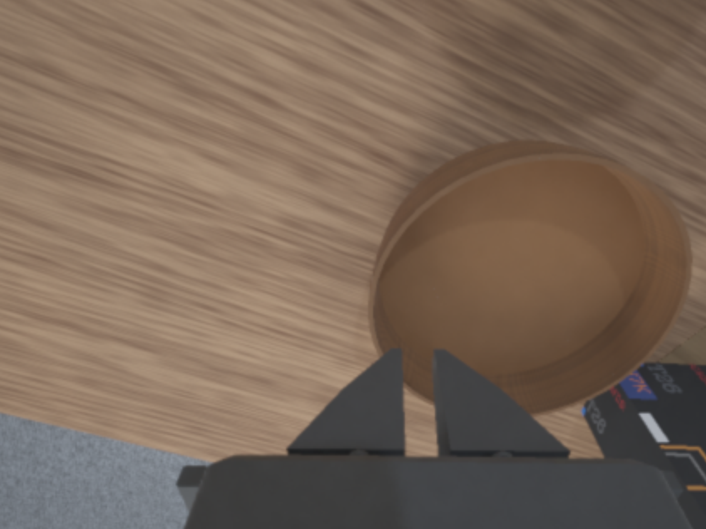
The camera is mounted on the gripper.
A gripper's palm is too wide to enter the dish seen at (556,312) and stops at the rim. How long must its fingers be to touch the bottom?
3 cm
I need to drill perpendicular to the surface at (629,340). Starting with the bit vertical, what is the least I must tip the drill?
84 degrees
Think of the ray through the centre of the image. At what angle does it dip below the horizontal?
60 degrees
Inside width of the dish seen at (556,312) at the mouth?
13 cm
